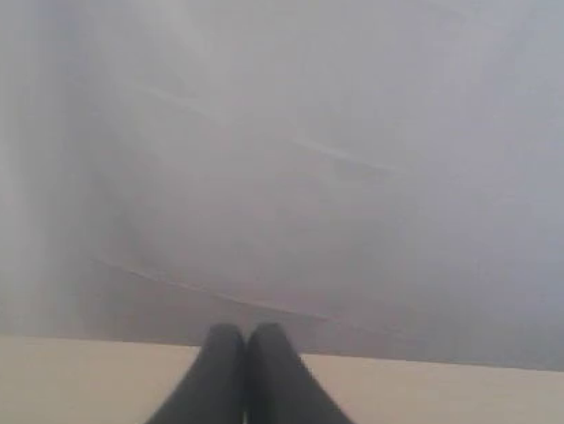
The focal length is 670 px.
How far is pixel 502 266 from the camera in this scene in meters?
1.148

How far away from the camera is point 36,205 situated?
92.1 cm

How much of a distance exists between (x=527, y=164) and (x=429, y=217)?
17.2cm

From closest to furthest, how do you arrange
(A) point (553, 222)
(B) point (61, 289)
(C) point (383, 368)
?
(C) point (383, 368), (B) point (61, 289), (A) point (553, 222)

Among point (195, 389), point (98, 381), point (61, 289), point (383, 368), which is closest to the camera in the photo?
point (195, 389)

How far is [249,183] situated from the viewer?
1.009 meters

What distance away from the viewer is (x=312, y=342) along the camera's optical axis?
3.755 ft

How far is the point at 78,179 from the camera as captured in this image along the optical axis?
0.936m

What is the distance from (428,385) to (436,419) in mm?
67

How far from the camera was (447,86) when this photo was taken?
993 millimetres

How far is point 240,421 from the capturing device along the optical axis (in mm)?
89

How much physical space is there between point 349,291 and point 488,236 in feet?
0.799

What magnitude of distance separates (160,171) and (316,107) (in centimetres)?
24.6

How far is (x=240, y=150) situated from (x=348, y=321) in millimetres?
359

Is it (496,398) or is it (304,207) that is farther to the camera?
(304,207)

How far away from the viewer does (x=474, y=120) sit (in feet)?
3.368

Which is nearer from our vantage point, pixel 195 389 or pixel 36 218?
pixel 195 389

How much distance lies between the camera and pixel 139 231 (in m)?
1.003

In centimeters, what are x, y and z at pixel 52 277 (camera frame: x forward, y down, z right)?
(97.5, 9.6, -33.7)

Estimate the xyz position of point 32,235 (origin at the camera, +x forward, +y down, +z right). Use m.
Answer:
(0.935, 0.033, -0.353)

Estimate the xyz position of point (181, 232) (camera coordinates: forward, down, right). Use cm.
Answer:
(102.1, 3.1, -15.4)

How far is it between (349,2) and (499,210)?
43.0cm

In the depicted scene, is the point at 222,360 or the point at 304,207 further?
the point at 304,207
